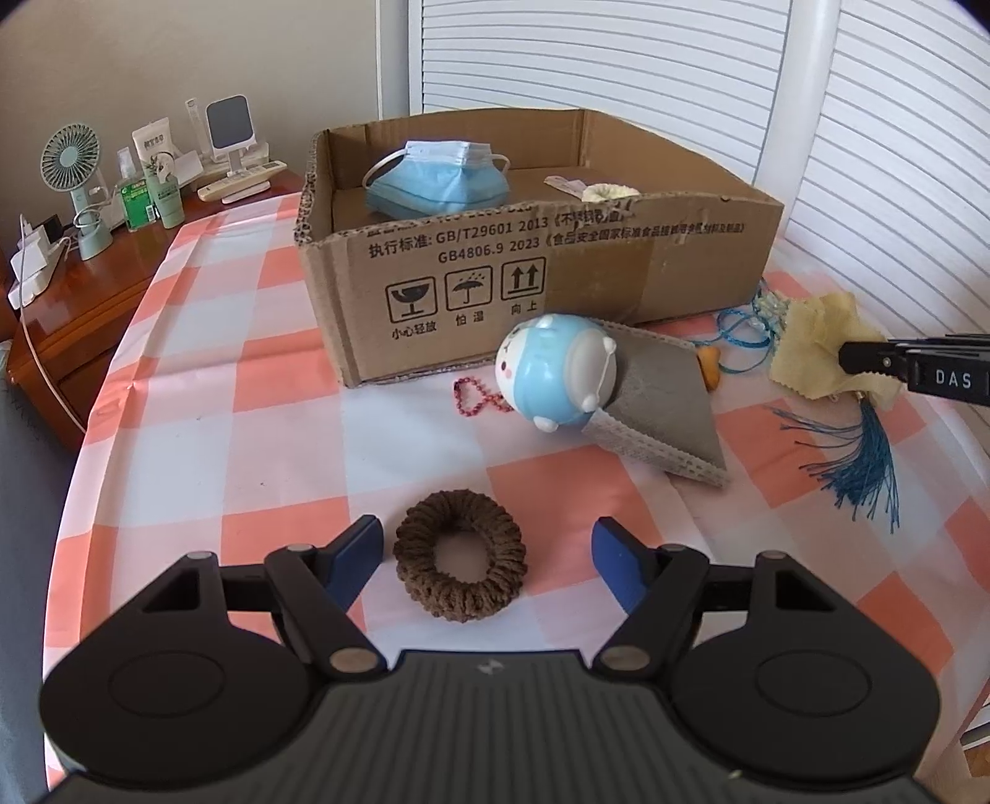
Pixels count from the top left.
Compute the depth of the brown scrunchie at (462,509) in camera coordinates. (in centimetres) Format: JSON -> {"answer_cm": 15.3}
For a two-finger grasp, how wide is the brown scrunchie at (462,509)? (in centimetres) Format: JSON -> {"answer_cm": 4.1}
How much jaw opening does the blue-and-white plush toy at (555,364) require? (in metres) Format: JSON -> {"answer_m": 0.045}
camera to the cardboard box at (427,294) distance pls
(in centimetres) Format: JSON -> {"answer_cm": 17.9}
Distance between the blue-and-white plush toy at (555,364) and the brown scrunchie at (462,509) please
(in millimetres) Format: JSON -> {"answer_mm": 61}
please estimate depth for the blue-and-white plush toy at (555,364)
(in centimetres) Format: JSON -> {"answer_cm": 16.5}
